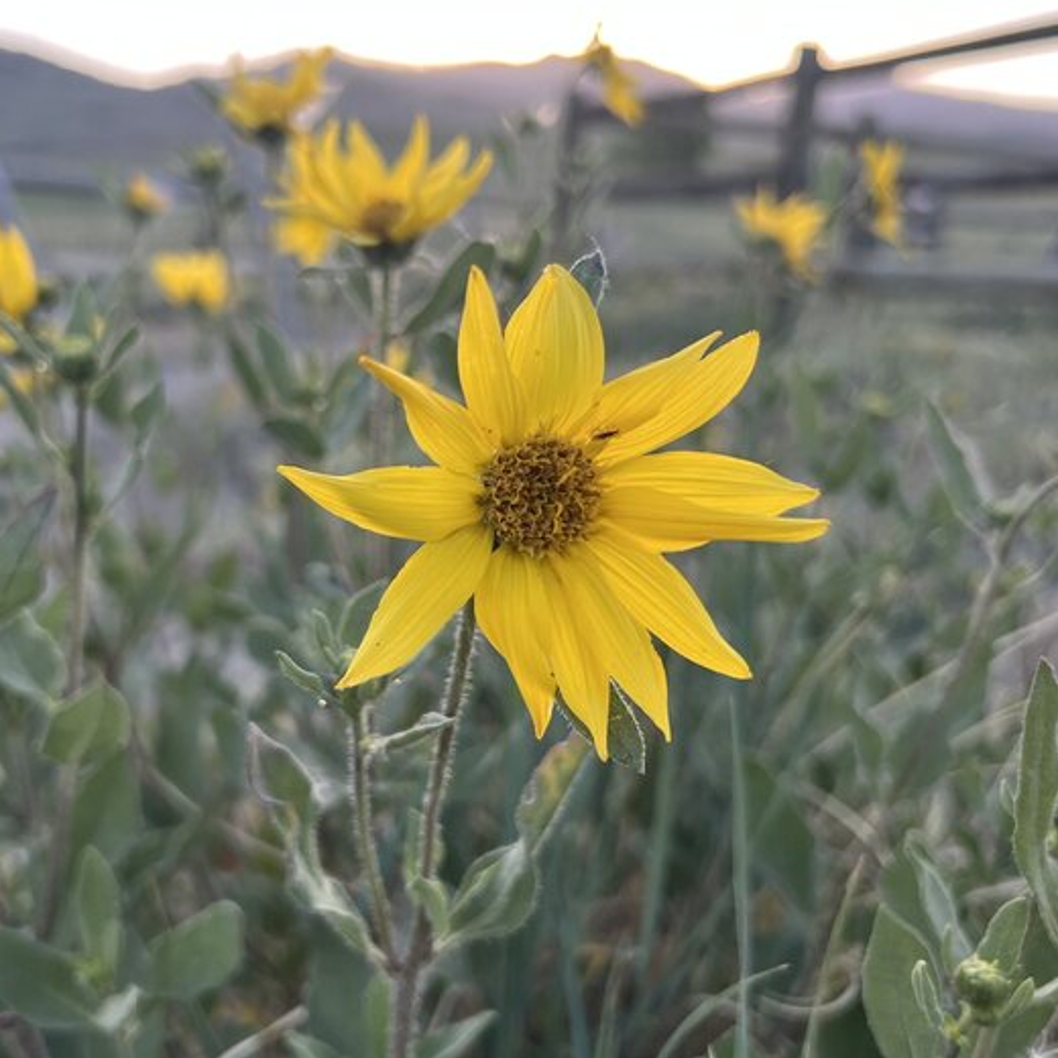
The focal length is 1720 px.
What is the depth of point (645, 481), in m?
0.224
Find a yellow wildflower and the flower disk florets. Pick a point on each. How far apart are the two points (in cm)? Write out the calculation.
Yellow wildflower: at (560, 507), depth ≈ 22.3 cm
Flower disk florets: at (540, 495), depth ≈ 22.2 cm
Gap in the image plane ≈ 0.3 cm
Depth gap = 22.3 − 22.2 = 0.1 cm
Distance = √(gap in the image plane² + depth gap²) = √(0.3² + 0.1²) = 0.3 cm
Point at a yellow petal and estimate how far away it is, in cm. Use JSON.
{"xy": [694, 521], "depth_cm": 21.8}
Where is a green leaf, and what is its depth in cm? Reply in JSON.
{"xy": [1040, 806], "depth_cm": 22.2}
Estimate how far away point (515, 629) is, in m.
0.216
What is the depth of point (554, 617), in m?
0.221
